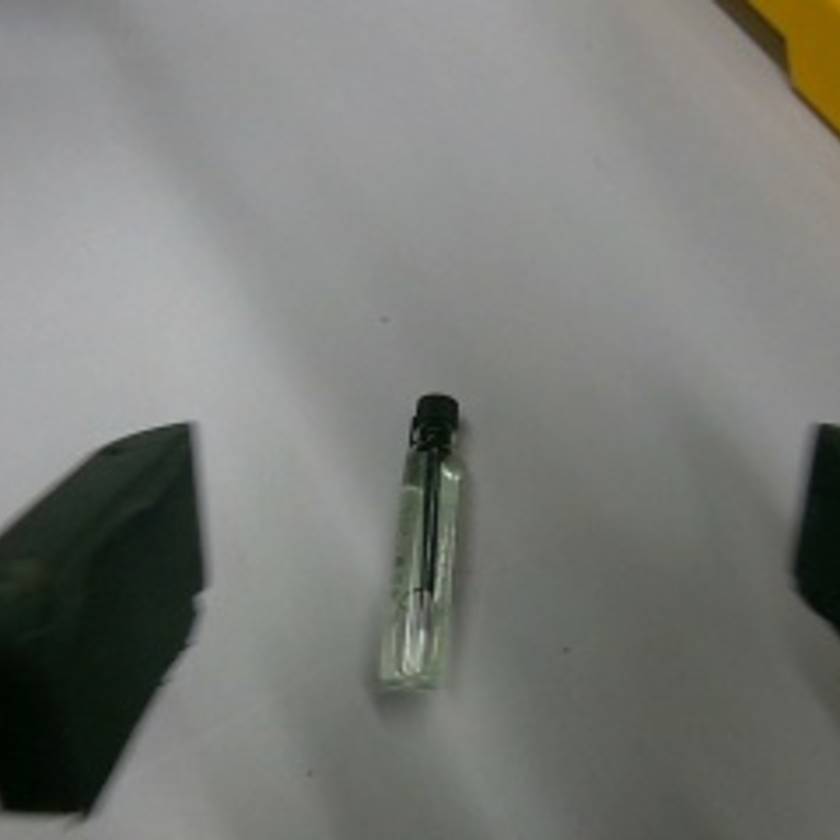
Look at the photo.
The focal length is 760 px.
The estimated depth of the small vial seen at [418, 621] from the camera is 131 millimeters.
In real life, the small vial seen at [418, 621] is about 53 millimeters long.
